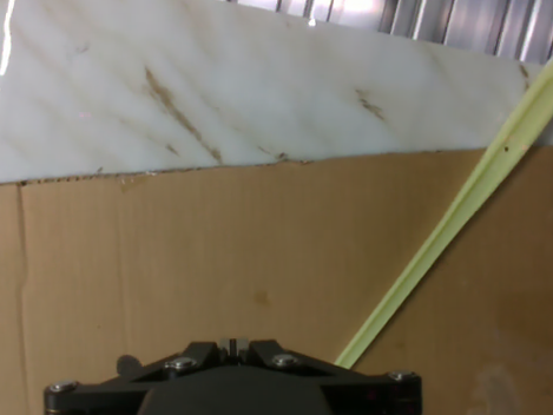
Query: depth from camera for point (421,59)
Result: 16.1 in
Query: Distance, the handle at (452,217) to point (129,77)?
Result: 10.6 in
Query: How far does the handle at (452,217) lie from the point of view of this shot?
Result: 15.9 in
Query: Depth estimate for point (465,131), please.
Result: 16.1 in
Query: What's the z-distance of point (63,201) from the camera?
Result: 16.5 in
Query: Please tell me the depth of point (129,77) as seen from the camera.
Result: 16.4 in
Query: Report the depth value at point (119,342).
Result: 16.6 in
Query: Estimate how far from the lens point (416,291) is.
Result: 16.2 in
